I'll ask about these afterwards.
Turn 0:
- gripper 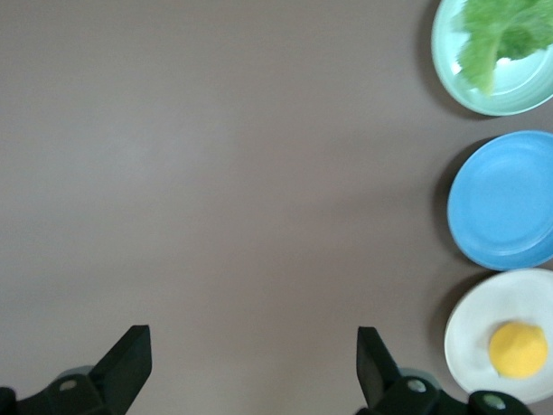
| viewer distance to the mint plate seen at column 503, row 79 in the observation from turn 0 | 472 millimetres. |
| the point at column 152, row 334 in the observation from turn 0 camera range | 552 millimetres. |
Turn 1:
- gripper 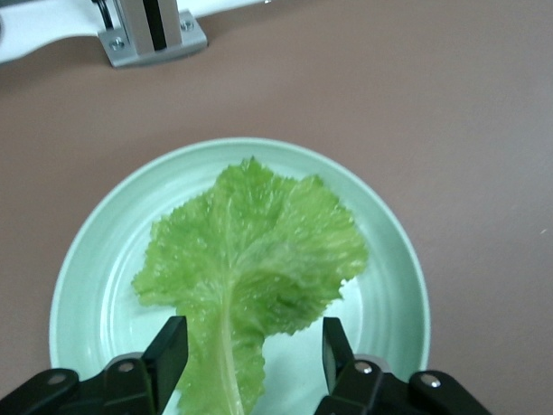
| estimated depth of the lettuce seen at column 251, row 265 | 193 millimetres. |
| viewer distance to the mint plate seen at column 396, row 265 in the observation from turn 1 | 211 millimetres. |
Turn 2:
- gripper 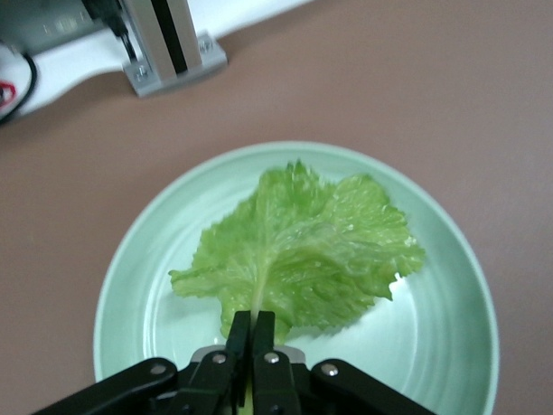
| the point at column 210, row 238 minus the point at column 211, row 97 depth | -102 millimetres. |
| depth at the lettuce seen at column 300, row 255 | 163 millimetres. |
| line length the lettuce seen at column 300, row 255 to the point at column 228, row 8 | 284 millimetres. |
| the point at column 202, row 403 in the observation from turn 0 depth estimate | 576 millimetres. |
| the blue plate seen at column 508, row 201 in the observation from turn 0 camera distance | 499 millimetres. |
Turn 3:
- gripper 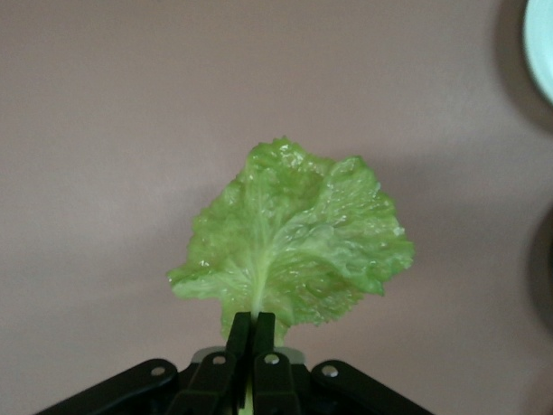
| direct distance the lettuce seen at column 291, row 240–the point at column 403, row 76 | 251 millimetres. |
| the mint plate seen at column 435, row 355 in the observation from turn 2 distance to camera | 172 millimetres. |
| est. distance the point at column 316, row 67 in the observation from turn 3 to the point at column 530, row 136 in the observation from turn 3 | 218 millimetres. |
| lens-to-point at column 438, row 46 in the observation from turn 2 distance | 299 millimetres. |
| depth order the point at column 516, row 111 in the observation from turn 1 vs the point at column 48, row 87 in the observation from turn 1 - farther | The point at column 516, row 111 in the observation from turn 1. |
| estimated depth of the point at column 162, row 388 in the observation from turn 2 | 106 millimetres. |
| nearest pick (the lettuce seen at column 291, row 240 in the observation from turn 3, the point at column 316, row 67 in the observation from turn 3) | The lettuce seen at column 291, row 240 in the observation from turn 3. |
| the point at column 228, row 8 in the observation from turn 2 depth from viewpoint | 340 millimetres. |
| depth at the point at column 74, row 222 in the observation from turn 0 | 518 millimetres. |
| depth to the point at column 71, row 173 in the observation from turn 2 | 249 millimetres. |
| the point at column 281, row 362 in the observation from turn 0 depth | 561 millimetres. |
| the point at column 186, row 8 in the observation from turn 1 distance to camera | 297 millimetres. |
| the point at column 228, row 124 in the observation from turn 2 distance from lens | 266 millimetres. |
